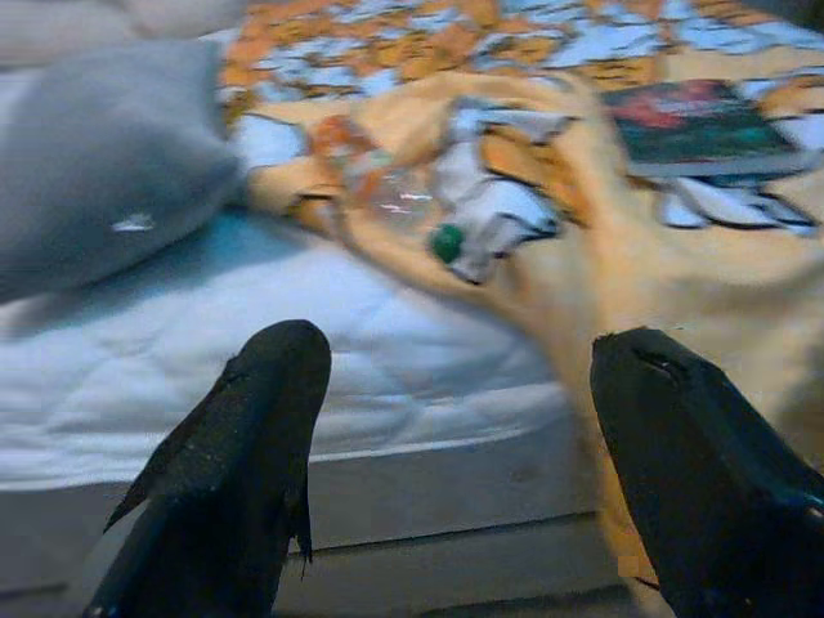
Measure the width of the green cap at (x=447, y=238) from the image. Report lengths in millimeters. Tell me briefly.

The breadth of the green cap at (x=447, y=238) is about 28 millimeters.

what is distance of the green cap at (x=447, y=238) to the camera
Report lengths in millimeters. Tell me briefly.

The green cap at (x=447, y=238) appears at a camera distance of 418 millimeters.

